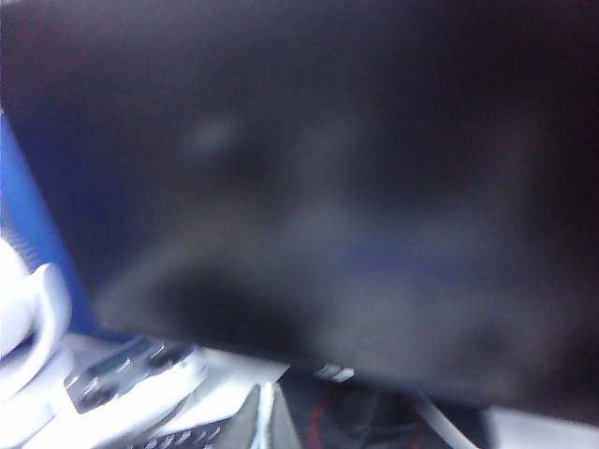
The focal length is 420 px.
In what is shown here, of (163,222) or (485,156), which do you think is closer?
(485,156)

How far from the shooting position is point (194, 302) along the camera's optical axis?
422 millimetres

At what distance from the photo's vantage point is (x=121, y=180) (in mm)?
380

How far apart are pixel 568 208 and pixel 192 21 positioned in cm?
25.8

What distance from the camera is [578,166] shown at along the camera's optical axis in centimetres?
22.8

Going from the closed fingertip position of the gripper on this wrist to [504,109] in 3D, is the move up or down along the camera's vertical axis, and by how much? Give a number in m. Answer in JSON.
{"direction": "up", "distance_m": 0.098}

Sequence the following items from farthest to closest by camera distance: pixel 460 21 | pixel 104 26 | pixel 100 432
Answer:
1. pixel 100 432
2. pixel 104 26
3. pixel 460 21

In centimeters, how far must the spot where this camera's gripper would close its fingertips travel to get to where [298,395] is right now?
46.2

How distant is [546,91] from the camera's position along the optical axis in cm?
21.8

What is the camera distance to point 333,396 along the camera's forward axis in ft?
1.678

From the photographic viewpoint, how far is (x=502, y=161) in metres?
0.242

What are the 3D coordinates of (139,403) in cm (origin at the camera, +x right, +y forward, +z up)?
(-19.7, 51.2, -21.6)

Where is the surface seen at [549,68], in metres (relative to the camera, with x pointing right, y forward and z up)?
(0.122, 0.213, 0.077)

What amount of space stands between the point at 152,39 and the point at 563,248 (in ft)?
0.987

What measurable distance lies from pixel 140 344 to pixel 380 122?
1.660ft

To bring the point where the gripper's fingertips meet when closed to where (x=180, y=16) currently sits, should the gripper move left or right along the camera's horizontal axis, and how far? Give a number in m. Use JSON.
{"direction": "left", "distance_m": 0.074}

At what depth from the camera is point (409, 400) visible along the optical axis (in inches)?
18.50

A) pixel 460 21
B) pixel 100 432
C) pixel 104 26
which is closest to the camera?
pixel 460 21

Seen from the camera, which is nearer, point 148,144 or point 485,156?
point 485,156

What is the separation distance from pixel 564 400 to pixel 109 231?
41.1 cm

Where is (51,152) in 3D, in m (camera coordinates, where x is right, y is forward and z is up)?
(-0.236, 0.399, 0.066)

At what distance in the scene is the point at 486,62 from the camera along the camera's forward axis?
0.223m

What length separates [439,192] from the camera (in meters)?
0.267

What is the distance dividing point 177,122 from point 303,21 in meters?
0.128

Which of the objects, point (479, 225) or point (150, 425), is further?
point (150, 425)

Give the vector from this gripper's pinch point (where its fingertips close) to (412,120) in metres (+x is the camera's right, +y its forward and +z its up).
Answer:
(0.073, 0.157, 0.098)

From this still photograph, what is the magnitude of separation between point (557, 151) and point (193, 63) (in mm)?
234
